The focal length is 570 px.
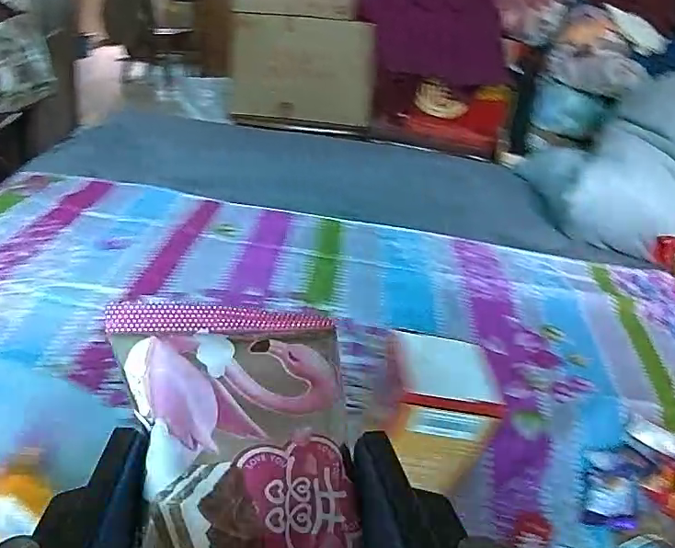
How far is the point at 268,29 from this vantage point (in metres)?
1.579

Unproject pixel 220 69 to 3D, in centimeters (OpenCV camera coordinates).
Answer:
(-39.5, -72.6, 187.6)

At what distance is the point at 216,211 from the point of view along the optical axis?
0.858 m

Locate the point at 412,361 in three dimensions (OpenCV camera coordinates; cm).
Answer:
(5.0, 5.7, 37.0)

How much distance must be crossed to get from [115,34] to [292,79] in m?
2.757

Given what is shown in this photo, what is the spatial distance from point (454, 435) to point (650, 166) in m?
0.882

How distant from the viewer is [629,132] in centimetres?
111.4

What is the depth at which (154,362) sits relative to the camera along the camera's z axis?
11.4cm

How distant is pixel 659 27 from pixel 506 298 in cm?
134.9

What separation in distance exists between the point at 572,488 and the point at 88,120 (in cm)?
332.0

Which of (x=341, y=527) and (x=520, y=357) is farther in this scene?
(x=520, y=357)

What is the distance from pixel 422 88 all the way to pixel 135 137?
0.927 meters

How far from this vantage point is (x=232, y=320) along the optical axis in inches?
5.03

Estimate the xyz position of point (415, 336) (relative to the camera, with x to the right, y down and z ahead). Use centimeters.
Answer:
(5.5, 4.4, 39.7)

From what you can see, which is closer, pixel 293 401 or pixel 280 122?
pixel 293 401

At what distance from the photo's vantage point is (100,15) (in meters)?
3.614

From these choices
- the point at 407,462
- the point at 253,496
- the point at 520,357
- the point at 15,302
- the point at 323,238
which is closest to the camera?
the point at 253,496

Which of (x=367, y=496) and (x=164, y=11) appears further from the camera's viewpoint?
(x=164, y=11)

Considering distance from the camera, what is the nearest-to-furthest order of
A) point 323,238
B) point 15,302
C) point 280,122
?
1. point 15,302
2. point 323,238
3. point 280,122

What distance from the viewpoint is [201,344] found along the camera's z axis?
120mm

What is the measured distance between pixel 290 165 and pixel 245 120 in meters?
0.667

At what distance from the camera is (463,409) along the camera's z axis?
348 mm

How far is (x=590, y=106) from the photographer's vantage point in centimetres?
162.7
